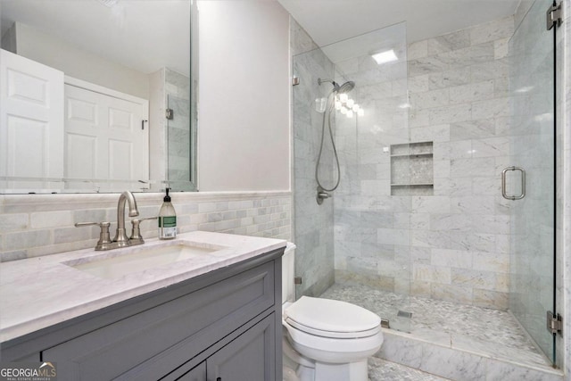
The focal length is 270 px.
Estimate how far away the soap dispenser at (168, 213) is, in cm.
105.6
